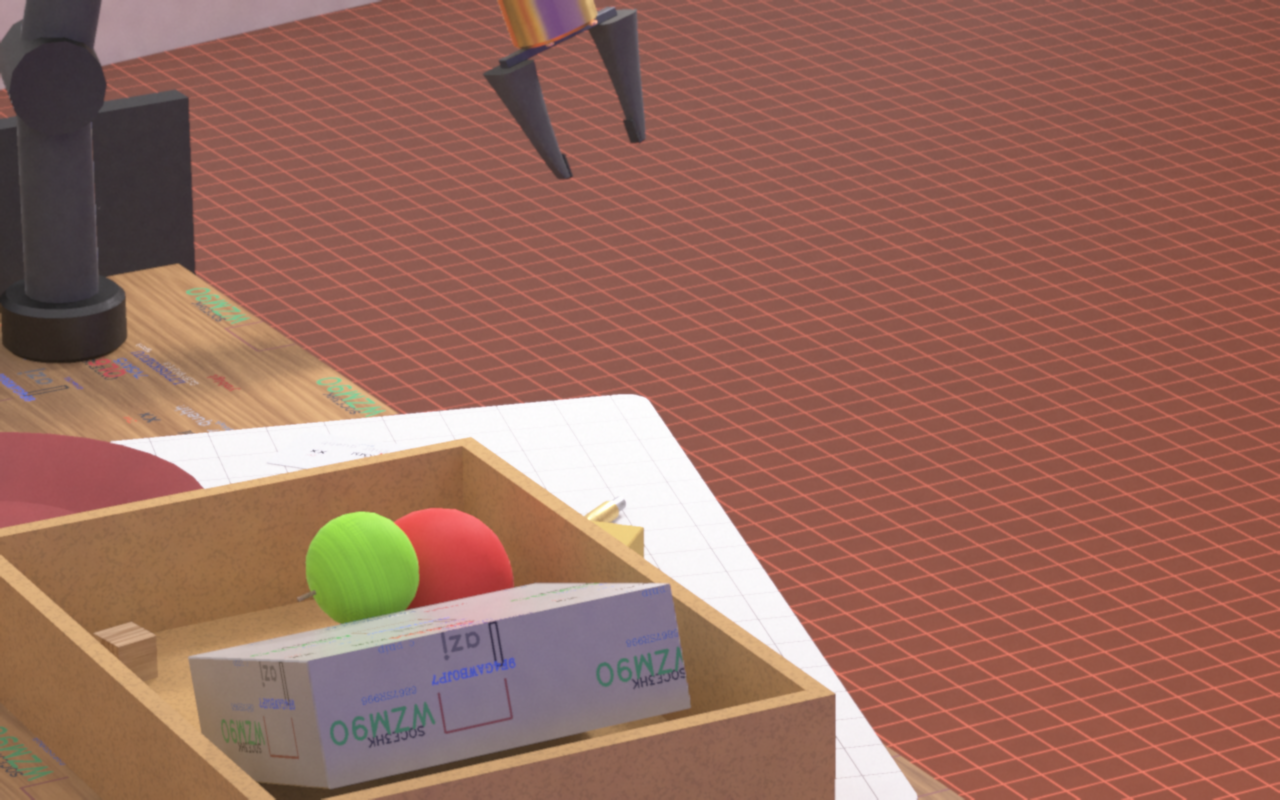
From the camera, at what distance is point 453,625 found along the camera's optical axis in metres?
2.640

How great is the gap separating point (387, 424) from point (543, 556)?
333 millimetres

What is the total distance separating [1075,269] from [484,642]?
109.60 inches

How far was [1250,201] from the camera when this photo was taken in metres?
5.542

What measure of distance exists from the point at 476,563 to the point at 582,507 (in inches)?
10.28

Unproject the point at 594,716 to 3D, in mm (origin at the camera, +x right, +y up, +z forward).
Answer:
(-22, -154, 2649)

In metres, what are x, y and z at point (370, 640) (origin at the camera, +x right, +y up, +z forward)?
(-0.131, -0.117, 2.635)

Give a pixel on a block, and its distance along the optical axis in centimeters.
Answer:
[132, 648], 283.1 centimeters

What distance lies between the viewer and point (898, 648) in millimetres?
4471

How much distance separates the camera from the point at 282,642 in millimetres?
2711

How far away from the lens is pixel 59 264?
329.5cm

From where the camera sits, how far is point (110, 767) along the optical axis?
2693 millimetres

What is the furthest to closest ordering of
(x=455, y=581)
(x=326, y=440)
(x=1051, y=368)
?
(x=1051, y=368), (x=326, y=440), (x=455, y=581)

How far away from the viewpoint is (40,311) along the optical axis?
3293 millimetres

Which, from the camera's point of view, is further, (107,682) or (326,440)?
(326,440)

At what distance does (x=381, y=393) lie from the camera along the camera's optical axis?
5042mm

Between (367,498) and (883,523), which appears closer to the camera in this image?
(367,498)

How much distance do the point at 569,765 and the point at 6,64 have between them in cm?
85.4
